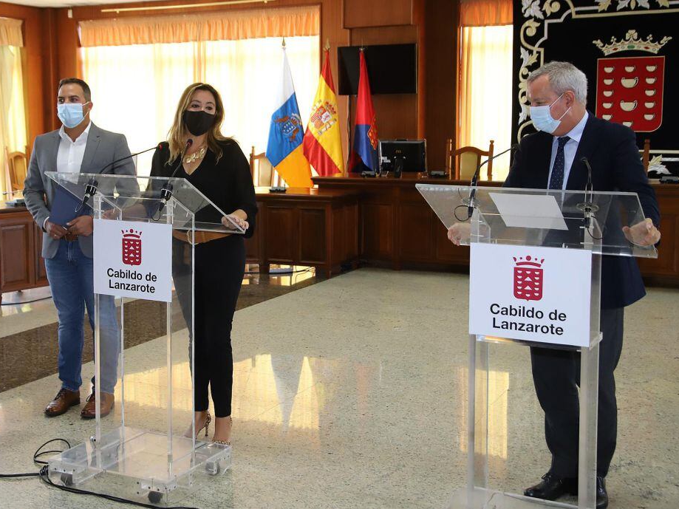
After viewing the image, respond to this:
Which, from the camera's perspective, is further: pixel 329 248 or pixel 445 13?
pixel 445 13

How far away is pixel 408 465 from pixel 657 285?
15.6 feet

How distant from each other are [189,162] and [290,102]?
6114 mm

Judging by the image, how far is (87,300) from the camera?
3.75m

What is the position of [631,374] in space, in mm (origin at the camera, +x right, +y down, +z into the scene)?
(1572, 649, 4473)

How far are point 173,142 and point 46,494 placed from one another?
137cm

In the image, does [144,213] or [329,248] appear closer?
[144,213]

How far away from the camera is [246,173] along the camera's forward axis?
126 inches

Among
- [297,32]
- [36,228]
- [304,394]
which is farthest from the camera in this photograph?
[297,32]

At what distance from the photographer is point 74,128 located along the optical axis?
372 cm

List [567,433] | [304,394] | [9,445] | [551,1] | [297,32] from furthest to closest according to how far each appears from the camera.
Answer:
[297,32] > [551,1] > [304,394] > [9,445] > [567,433]

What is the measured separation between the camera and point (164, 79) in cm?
1128

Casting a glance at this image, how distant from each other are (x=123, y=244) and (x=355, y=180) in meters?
5.47

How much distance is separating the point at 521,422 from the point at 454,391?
1509mm

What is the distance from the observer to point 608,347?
2690 mm

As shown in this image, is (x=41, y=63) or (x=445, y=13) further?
(x=41, y=63)

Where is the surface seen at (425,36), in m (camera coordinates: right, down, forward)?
(1.00, -2.51, 9.51)

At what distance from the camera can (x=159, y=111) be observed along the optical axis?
37.2 feet

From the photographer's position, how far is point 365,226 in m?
8.29

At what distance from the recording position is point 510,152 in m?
9.21

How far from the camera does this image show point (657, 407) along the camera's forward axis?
394cm

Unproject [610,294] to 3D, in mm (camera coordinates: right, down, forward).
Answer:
(860, 127, 2633)

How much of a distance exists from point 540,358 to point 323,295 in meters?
4.17
